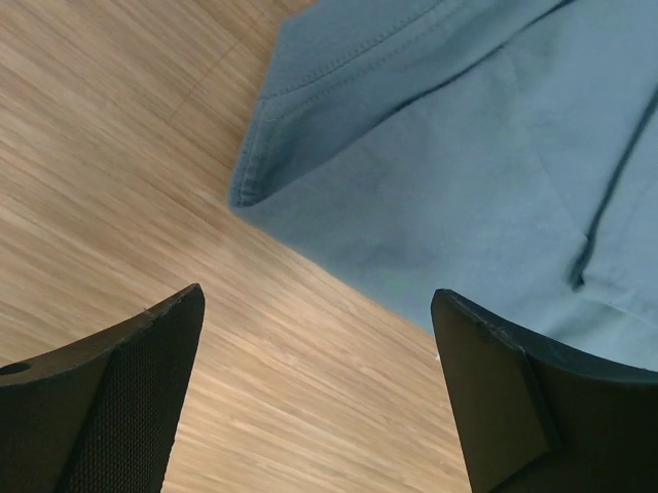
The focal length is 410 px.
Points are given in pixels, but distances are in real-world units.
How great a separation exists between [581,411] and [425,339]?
14.9 centimetres

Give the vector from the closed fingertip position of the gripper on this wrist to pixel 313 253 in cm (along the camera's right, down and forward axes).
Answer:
(-0.4, -1.6, 2.6)

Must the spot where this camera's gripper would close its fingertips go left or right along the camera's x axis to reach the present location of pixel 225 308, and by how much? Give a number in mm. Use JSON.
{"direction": "left", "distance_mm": 44}

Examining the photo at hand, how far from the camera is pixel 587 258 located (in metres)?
0.20

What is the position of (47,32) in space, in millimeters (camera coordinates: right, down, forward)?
(-91, -70, 129)

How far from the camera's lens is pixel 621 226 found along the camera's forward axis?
7.84 inches

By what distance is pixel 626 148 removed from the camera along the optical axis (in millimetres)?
182

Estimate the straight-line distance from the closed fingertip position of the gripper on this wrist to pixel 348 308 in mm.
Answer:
49

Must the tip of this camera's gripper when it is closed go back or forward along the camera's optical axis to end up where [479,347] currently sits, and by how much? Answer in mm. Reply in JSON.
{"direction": "back", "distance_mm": 43}

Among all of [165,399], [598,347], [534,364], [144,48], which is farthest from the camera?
[598,347]

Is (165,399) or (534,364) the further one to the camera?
(165,399)

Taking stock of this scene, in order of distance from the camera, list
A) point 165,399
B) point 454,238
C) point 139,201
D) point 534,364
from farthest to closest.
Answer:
point 454,238
point 139,201
point 165,399
point 534,364

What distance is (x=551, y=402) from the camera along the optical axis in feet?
0.24

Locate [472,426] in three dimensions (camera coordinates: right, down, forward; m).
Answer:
(0.040, 0.050, 0.111)

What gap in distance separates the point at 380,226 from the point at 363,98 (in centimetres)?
5.4

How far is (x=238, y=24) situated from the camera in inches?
5.39

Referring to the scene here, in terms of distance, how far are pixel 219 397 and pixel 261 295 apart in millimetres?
66

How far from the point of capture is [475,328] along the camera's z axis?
0.11 meters

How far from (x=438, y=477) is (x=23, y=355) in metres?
0.25

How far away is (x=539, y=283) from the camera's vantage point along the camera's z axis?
0.671 feet

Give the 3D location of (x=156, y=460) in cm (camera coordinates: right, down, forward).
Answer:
(-4.6, 5.7, 10.7)

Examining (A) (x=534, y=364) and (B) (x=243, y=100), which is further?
(B) (x=243, y=100)

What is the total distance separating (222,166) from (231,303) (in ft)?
0.21

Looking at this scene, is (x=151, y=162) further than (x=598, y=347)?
No

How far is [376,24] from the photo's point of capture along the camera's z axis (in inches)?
5.62

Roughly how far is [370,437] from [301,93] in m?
0.20

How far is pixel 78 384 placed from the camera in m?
0.07
